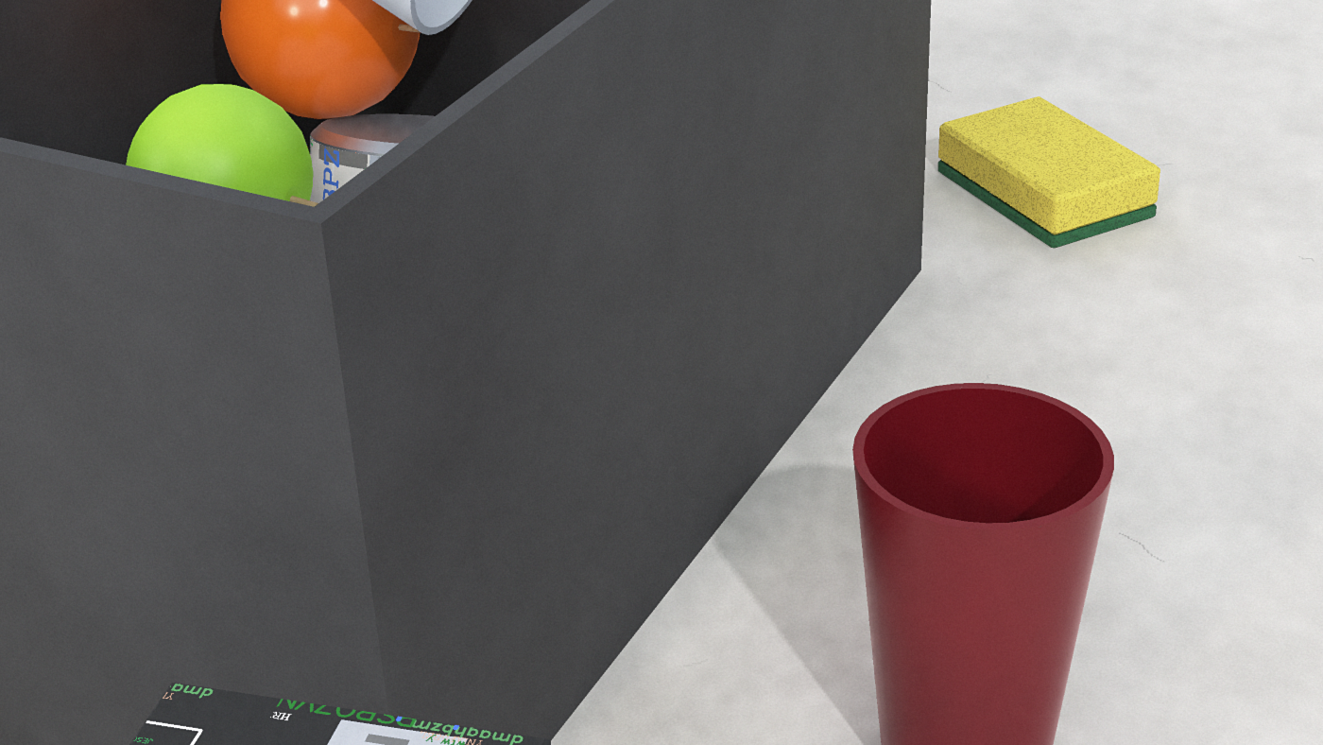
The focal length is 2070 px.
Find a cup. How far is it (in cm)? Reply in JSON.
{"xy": [973, 584], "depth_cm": 55.2}
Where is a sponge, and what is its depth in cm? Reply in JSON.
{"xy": [1048, 171], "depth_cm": 90.2}
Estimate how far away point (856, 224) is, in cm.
79.6
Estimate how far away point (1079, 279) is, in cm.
87.2
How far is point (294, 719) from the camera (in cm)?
36.1
